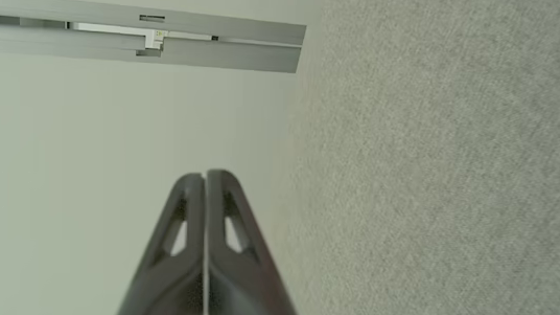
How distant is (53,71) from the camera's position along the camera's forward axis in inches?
28.21

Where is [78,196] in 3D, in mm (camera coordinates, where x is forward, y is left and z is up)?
(846, 342, -67)

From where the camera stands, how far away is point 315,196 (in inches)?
14.47

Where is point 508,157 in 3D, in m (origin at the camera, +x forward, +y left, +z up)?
(0.201, -0.080, 0.000)

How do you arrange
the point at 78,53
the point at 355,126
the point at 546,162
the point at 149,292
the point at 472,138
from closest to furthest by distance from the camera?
1. the point at 149,292
2. the point at 546,162
3. the point at 472,138
4. the point at 355,126
5. the point at 78,53

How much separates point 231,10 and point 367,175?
495 mm

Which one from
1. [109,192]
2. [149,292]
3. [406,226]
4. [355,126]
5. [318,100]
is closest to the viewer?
[149,292]

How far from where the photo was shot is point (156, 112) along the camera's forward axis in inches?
31.00

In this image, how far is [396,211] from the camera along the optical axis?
265mm

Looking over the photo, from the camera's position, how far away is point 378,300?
0.905 feet

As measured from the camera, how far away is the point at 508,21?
0.205 metres

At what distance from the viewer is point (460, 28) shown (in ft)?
0.752

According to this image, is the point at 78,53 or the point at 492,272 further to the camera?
the point at 78,53

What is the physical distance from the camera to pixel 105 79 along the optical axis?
0.738 meters

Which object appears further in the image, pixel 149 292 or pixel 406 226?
pixel 406 226

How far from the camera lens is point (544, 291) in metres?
0.184

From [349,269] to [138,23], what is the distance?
0.525 m

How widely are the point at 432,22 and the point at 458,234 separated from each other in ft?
0.313

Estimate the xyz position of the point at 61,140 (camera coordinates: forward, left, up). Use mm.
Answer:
(780, 346, 26)

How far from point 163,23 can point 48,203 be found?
0.380m

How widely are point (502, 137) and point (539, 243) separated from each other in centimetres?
4.0

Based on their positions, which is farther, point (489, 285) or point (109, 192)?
point (109, 192)

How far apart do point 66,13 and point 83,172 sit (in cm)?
27.2
